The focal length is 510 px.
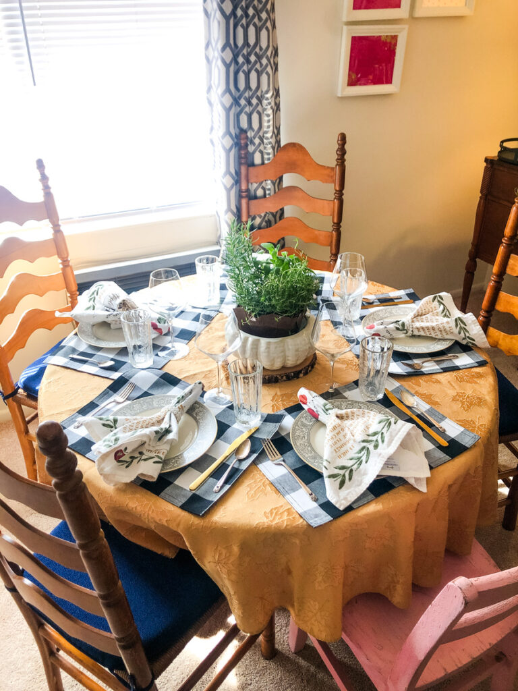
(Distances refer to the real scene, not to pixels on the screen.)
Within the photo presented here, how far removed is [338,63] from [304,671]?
2401 mm

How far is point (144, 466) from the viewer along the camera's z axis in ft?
3.30

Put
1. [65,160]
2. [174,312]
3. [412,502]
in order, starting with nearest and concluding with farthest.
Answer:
[412,502] → [174,312] → [65,160]

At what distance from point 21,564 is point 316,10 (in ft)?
7.63

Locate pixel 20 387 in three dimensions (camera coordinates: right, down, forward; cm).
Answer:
(-84, 15, 178)

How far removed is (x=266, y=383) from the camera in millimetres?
1288

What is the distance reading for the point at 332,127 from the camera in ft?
8.06

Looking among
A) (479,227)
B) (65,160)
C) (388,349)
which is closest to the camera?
(388,349)

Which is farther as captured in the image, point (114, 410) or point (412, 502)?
point (114, 410)

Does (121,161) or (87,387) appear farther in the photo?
(121,161)

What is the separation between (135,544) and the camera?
1.20 m

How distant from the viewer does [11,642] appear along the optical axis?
5.07 ft

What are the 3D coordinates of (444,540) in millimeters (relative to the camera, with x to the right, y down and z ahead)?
(387, 407, 1055)

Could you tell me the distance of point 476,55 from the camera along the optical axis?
2639 mm

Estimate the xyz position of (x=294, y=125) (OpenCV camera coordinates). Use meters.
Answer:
(0.17, -1.03, 2.38)

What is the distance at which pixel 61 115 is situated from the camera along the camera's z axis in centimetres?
207

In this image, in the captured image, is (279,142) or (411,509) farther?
(279,142)

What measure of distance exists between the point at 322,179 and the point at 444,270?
1472 millimetres

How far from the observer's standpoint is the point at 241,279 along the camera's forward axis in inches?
48.4

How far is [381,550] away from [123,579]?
0.57 meters

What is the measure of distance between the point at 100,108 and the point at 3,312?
989mm

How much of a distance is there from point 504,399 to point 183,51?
1.88 meters

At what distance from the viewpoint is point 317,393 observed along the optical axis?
1.26m
